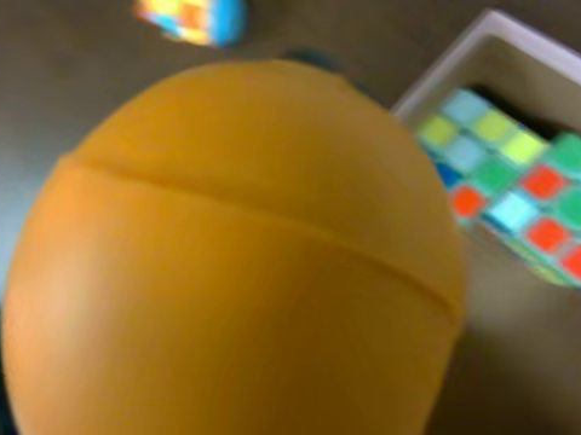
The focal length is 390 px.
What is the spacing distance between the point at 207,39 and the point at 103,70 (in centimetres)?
16.0

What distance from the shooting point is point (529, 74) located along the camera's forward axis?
0.676ft

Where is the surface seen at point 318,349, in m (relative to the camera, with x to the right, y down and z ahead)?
(0.004, 0.021, 0.063)

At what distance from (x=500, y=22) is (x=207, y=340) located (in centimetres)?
20.5

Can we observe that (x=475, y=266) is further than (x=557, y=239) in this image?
Yes

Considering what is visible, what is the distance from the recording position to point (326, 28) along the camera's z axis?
0.34m

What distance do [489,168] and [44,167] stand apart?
45.1 cm

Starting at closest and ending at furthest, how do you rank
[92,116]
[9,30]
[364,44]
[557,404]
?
[557,404]
[364,44]
[92,116]
[9,30]

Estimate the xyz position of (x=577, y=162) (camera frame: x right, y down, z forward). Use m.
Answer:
(0.142, -0.028, 0.210)

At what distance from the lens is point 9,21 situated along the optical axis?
1.637 feet

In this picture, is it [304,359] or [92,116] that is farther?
[92,116]

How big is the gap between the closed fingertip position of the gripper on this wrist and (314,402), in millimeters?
36

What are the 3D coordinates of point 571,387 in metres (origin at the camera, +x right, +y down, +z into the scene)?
(0.164, 0.100, 0.247)

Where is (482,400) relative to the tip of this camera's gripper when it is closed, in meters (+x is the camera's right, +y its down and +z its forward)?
(0.130, 0.081, 0.166)

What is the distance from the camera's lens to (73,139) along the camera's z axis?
0.42m

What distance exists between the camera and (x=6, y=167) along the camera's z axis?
460 millimetres

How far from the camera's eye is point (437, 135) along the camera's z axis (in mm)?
235

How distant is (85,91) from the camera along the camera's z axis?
0.43m

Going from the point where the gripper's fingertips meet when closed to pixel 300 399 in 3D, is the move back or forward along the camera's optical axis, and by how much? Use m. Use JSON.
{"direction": "back", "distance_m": 0.033}

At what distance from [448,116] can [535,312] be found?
134 millimetres

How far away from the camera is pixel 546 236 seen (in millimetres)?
210

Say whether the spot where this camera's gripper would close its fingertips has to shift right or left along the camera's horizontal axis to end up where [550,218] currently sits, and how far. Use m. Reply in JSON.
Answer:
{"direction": "right", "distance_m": 0.140}

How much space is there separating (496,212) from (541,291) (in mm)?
77

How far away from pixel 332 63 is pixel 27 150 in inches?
14.99

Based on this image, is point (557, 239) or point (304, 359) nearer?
point (304, 359)

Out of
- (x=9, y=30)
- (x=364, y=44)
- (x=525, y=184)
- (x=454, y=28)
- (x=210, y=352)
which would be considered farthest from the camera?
(x=9, y=30)

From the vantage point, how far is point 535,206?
21.4 centimetres
